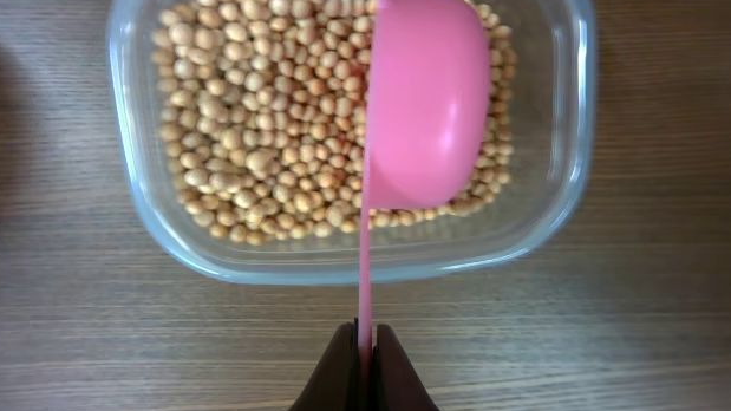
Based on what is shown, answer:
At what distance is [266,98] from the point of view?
13.5 centimetres

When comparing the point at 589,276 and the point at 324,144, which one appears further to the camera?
the point at 589,276

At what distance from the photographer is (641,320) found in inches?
9.19

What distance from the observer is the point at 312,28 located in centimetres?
13.6

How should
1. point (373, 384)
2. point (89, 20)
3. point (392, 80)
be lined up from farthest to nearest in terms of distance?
point (89, 20) → point (392, 80) → point (373, 384)

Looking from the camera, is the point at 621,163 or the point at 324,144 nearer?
the point at 324,144

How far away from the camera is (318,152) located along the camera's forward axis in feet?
0.474

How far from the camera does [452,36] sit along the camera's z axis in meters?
0.100

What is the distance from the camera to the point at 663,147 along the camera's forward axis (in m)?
0.214

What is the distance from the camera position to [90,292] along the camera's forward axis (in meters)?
0.204

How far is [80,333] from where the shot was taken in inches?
8.18

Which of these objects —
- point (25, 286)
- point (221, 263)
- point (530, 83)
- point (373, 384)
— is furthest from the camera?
point (25, 286)

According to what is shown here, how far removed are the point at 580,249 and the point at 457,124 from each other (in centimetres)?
16.3

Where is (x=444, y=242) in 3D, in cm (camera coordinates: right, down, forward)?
(3.0, 1.4, 14.8)

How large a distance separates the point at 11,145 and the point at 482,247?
0.228 metres

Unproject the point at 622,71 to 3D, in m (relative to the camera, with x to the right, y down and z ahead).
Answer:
(0.139, -0.072, 0.204)

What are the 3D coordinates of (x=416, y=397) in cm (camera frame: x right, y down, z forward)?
(0.8, 3.0, 6.0)

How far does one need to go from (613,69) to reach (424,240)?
15.0 centimetres

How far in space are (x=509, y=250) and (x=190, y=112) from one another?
122mm

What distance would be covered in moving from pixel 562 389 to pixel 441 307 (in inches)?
3.88

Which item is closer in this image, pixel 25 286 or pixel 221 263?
pixel 221 263

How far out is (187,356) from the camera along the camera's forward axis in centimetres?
21.5

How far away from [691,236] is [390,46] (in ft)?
0.769
